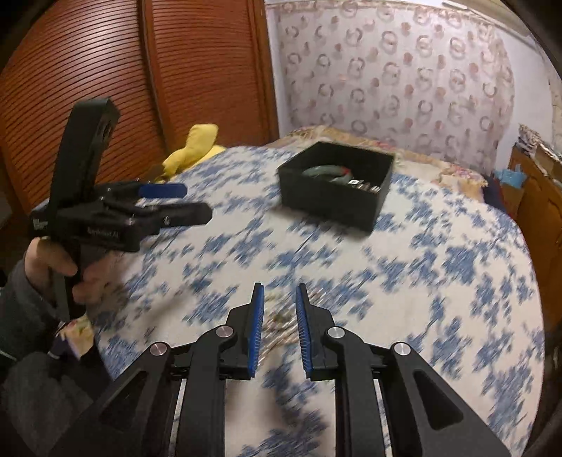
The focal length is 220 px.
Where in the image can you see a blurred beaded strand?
[281,323]

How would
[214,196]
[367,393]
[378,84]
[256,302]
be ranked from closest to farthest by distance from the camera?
[367,393] < [256,302] < [214,196] < [378,84]

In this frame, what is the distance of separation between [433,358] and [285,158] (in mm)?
420

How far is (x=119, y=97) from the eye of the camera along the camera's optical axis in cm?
53.8

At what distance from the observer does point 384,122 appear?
1.654 m

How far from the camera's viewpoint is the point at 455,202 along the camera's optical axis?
26.9 centimetres

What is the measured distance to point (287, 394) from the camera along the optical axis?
12.5 cm

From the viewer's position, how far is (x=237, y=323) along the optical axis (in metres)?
0.087

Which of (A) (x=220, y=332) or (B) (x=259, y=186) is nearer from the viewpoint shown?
(A) (x=220, y=332)

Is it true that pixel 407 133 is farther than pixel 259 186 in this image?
Yes

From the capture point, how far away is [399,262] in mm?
202

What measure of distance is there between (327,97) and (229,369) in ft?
7.524

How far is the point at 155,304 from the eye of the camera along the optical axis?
0.193 meters

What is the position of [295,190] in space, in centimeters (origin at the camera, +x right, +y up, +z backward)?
(2.0, 5.7, -26.3)

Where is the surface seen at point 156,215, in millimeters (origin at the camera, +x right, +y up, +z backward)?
(-83, 15, -129)

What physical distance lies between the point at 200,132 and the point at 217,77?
0.519 meters

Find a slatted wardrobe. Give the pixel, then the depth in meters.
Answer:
[141, 81], 0.581 meters

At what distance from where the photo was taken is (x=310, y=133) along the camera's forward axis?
129.6 centimetres

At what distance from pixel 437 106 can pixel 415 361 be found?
7.025 ft
